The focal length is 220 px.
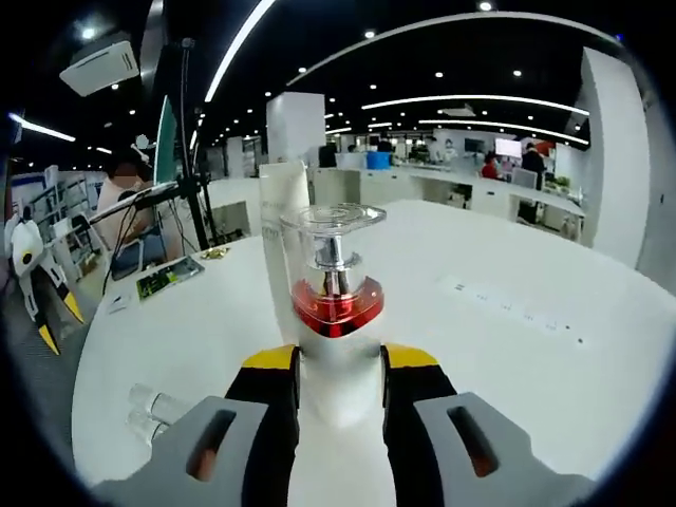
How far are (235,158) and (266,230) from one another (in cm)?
561.2

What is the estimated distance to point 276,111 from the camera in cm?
394.0

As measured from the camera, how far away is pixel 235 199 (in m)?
1.768

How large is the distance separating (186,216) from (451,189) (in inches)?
136.02

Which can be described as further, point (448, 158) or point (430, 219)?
point (448, 158)

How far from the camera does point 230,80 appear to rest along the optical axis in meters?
2.899

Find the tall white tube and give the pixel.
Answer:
(282, 227)

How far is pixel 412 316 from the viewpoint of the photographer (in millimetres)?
264

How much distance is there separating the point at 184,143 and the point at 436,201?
9.878 feet

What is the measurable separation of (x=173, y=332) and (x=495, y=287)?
49.0cm

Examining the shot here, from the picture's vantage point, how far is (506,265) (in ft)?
1.174

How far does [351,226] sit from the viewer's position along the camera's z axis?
0.282ft

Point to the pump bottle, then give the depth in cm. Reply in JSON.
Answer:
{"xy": [335, 317], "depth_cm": 8.7}

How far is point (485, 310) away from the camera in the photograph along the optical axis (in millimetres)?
254

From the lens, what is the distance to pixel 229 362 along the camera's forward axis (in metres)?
0.197

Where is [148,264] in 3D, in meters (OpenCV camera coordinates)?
(-1.338, 0.110, 1.137)

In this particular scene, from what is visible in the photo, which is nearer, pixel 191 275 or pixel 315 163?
pixel 191 275

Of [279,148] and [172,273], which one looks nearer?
[172,273]

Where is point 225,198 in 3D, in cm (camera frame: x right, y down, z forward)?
(-99.7, -44.5, 174.1)
